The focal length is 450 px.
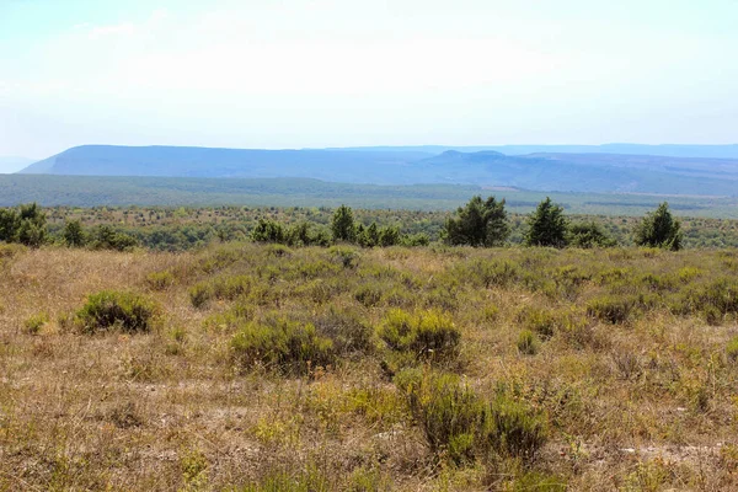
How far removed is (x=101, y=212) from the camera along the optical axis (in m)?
72.4

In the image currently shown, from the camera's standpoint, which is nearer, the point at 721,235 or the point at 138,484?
the point at 138,484

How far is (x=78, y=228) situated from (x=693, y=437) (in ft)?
95.7

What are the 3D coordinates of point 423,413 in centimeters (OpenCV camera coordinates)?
(45, 138, 369)

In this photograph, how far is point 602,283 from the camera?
968 centimetres

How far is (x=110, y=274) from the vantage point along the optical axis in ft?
32.6

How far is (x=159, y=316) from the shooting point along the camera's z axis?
22.6 ft

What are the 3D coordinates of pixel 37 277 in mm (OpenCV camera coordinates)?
(-6833, 647, 9234)

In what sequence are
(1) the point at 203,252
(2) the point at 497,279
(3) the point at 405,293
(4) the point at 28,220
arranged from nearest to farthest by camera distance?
1. (3) the point at 405,293
2. (2) the point at 497,279
3. (1) the point at 203,252
4. (4) the point at 28,220

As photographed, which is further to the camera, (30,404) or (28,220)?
(28,220)

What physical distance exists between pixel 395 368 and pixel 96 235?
99.0ft

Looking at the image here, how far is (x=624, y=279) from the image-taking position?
9391 millimetres

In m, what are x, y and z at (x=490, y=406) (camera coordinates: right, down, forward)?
(0.97, 1.28, 3.58)

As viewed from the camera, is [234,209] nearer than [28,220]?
No

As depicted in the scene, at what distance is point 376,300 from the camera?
8.02 m

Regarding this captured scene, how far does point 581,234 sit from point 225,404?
28943 mm

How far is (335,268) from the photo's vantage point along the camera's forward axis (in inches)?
408

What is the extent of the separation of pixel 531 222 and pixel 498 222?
2.14 metres

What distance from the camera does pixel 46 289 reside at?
8.41 m

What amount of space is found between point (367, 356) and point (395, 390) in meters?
1.10

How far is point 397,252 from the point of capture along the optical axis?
14.4m

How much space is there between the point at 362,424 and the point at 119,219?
7176cm

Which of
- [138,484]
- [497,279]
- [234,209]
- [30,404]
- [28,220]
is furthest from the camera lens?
[234,209]
